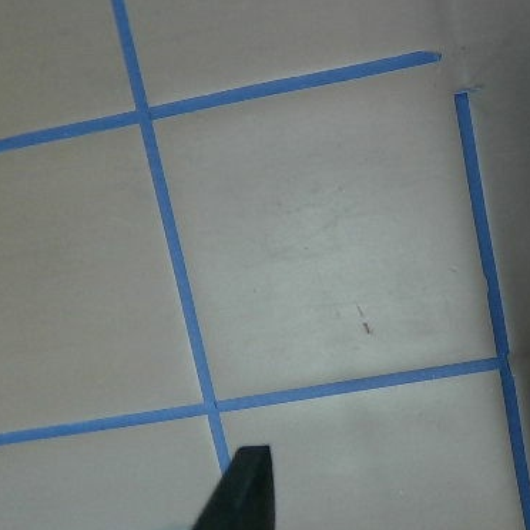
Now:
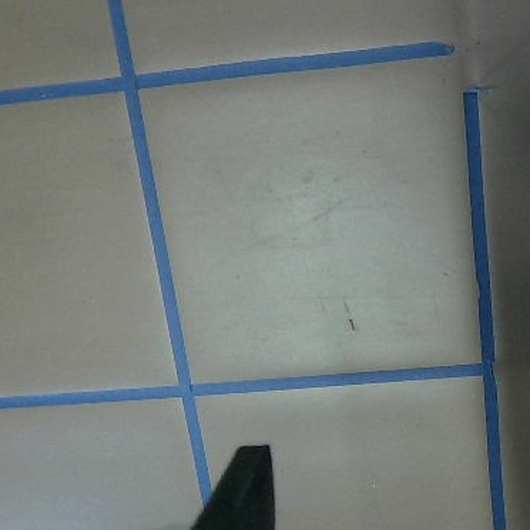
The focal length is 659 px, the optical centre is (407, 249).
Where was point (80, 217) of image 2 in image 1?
[103, 245]
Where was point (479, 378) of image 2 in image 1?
[495, 372]
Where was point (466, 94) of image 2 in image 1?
[457, 96]
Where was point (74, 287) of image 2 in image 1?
[101, 313]
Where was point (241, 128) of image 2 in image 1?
[249, 148]
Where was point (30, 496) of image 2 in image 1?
[65, 528]
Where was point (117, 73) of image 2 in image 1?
[132, 107]
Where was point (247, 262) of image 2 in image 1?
[262, 276]
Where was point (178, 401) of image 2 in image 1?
[204, 418]
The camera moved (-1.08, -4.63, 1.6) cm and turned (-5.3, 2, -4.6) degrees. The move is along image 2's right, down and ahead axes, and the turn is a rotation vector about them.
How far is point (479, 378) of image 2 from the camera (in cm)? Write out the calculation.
Same point in image 1: (495, 372)
Lens distortion: small
Without the rotation = (495, 372) rotated by (5.3, -2, 4.6) degrees = (463, 315)
Disparity in y = 315 - 378 = -63 px
Pixels from centre = 315 - 249 = 66 px
Depth = (focal length × move down - pixels from centre × move ahead) / disparity = (659 × (-4.63) - 66 × 1.6) / (-63) = (-3051.17 - 105.6) / (-63) = -3156.77 / (-63) = 50.1 cm
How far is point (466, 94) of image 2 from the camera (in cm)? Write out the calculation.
Same point in image 1: (457, 96)
Lens distortion: small
Without the rotation = (457, 96) rotated by (5.3, -2, 4.6) degrees = (450, 34)
Disparity in y = 34 - 94 = -60 px
Pixels from centre = 34 - 249 = -215 px
Depth = (focal length × move down - pixels from centre × move ahead) / disparity = (659 × (-4.63) - (-215) × 1.6) / (-60) = (-3051.17 - (-344)) / (-60) = -2707.17 / (-60) = 45.1 cm
